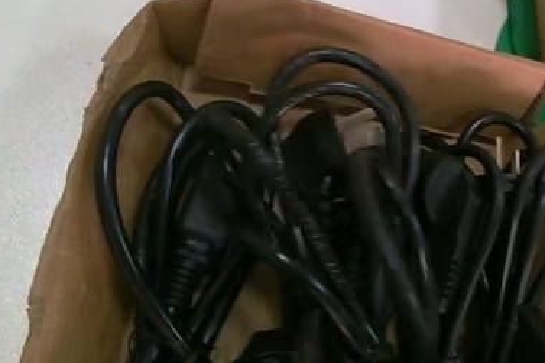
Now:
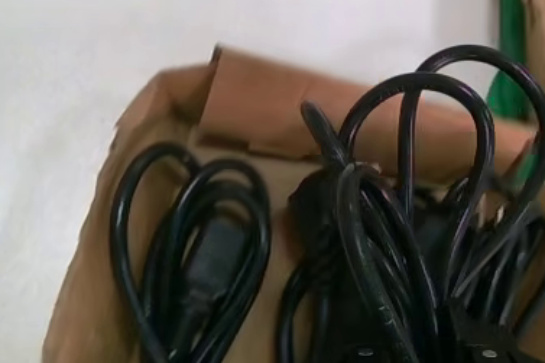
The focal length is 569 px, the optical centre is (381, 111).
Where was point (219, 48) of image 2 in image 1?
out of view
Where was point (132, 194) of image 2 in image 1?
[122, 133]
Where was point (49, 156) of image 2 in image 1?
[30, 102]
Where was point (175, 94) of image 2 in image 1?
[166, 29]
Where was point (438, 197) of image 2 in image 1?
[449, 142]
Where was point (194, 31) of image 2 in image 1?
out of view
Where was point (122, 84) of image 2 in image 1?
[107, 27]
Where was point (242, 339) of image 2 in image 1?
[247, 293]
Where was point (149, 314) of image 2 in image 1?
[146, 265]
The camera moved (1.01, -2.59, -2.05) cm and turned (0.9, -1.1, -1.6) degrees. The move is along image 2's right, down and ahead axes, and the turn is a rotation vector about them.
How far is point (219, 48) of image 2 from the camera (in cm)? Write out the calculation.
Same point in image 1: out of view, so can't triangulate
Depth ≈ 25.5 cm
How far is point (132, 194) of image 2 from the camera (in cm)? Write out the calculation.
Same point in image 1: (122, 133)
Lens distortion: small
Corrected for the turn = (122, 133) rotated by (-0.9, 1.1, 1.6) degrees = (134, 135)
Parallax in y = 135 − 194 = -59 px
Pixels from centre = 135 − 111 = 24 px
Depth = (focal length × move down − pixels from centre × move ahead) ÷ parallax = (569 × (-2.59) − 24 × (-2.05)) ÷ (-59) = (-1473.71 − (-49.2)) ÷ (-59) = -1424.51 ÷ (-59) = 24.1 cm
